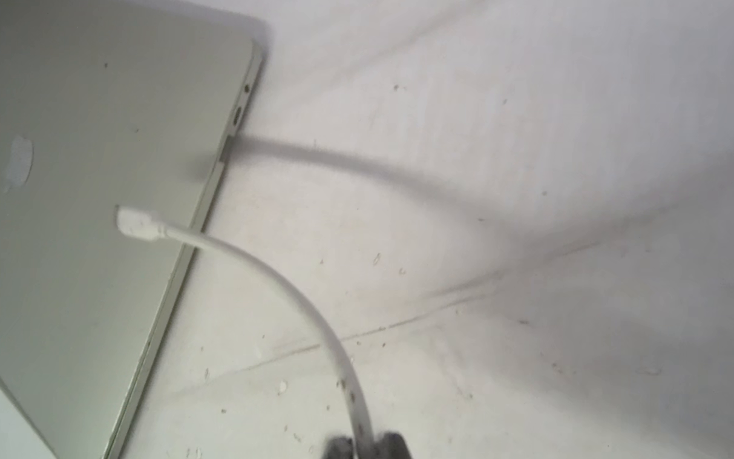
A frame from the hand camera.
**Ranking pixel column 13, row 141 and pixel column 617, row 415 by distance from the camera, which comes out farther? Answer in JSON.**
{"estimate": "pixel column 13, row 141"}

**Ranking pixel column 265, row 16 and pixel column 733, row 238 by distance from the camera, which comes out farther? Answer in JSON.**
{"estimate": "pixel column 265, row 16"}

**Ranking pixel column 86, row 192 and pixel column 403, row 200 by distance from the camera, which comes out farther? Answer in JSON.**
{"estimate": "pixel column 86, row 192"}

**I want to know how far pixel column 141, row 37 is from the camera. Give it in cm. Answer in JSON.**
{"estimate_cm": 21.5}

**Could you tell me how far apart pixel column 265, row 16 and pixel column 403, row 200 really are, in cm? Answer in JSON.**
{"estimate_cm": 11.3}

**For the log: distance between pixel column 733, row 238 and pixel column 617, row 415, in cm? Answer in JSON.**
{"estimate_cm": 5.5}

